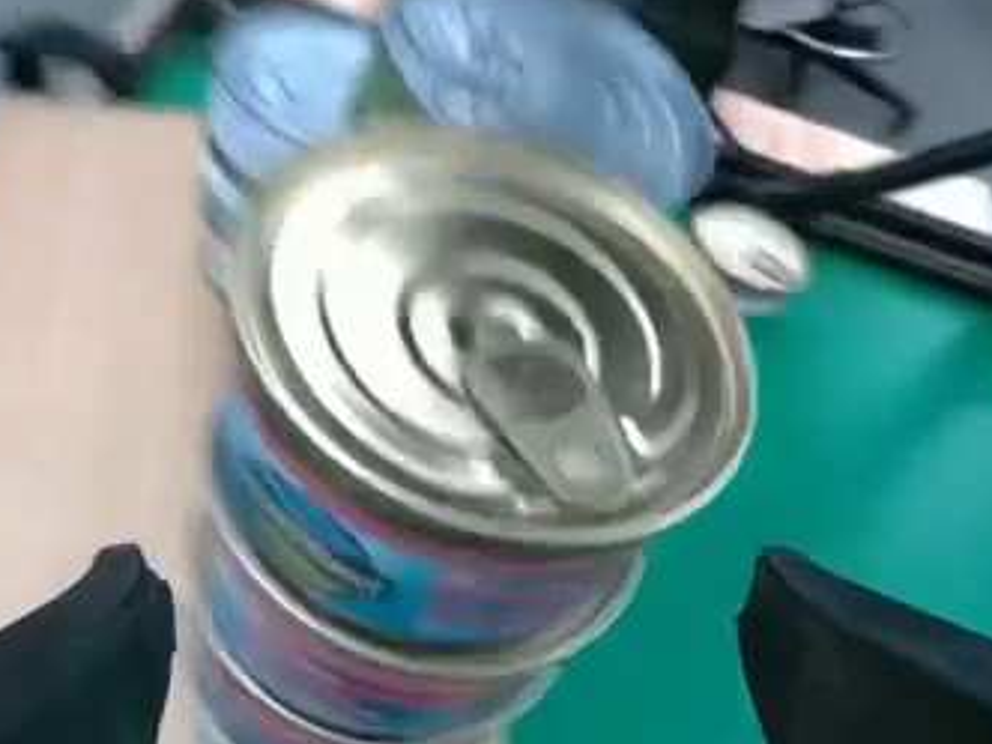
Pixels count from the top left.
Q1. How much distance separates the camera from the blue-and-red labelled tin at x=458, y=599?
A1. Estimated at 15.8 cm.

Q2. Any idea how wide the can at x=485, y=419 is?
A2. 8.4 cm

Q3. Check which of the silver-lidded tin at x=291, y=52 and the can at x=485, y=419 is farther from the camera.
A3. That would be the silver-lidded tin.

